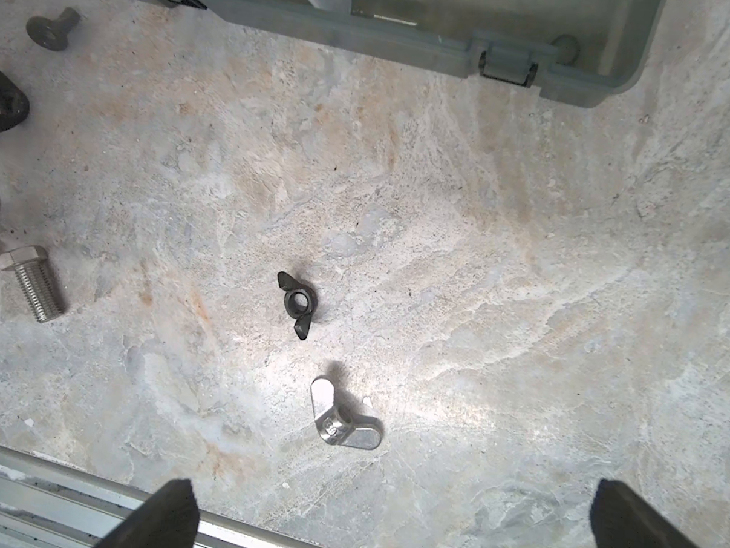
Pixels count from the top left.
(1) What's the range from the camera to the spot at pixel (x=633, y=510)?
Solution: The camera is 7.5 cm from the spot at pixel (x=633, y=510).
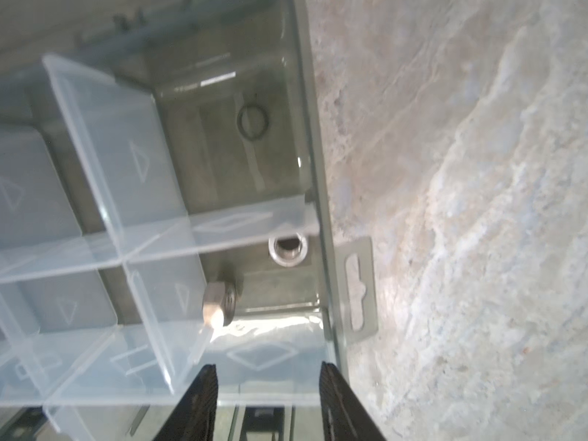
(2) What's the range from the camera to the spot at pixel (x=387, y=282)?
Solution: The camera is 14.6 cm from the spot at pixel (x=387, y=282).
